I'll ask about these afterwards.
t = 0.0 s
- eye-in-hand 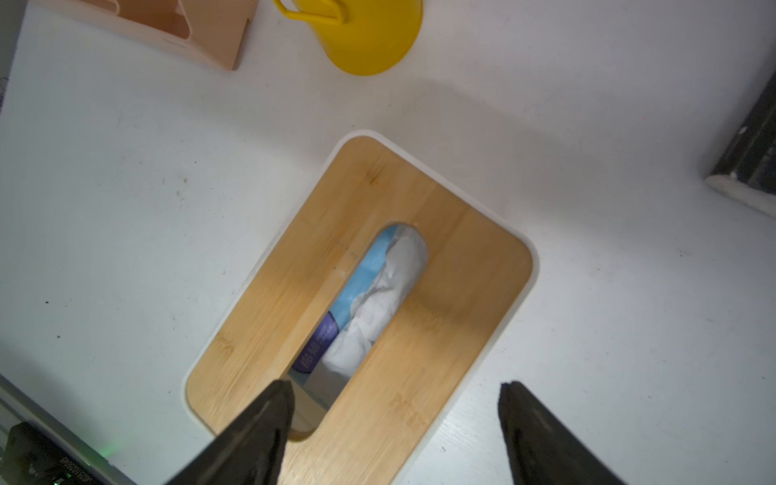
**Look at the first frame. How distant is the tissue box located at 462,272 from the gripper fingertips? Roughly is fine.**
6 centimetres

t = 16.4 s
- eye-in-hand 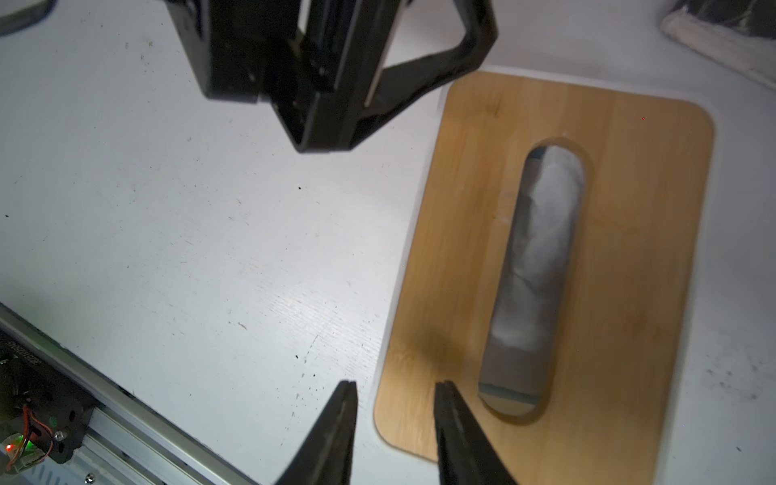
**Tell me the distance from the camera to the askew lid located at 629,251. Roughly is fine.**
12 centimetres

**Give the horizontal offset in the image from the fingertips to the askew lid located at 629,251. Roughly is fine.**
right 10 centimetres

